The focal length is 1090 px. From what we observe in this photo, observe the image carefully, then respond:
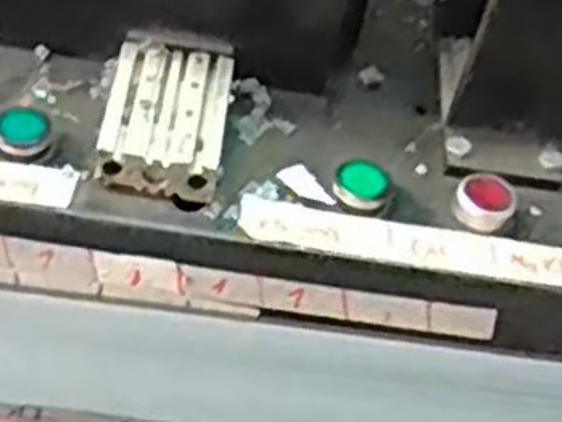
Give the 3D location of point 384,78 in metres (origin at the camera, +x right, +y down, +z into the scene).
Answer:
(0.056, -0.073, 0.610)

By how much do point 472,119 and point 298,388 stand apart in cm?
16.8

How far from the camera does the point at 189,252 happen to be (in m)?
0.519

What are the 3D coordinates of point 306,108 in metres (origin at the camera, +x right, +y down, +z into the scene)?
(0.013, -0.054, 0.584)

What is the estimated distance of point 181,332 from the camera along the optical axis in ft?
1.786

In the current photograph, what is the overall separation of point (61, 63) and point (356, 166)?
0.168 m

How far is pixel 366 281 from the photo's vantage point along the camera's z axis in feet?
1.737

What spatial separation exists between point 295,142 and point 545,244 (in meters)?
0.133

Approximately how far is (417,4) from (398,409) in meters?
0.261

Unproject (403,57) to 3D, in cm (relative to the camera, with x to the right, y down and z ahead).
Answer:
(6.8, -8.7, 62.6)

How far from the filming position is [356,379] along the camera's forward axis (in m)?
0.532

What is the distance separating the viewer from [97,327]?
0.539 meters

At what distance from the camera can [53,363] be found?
20.50 inches

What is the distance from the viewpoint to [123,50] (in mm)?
556

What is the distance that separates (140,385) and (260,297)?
0.243ft

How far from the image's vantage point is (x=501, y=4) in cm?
51.3

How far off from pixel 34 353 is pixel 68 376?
0.86 inches

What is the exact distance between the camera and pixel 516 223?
21.55 inches
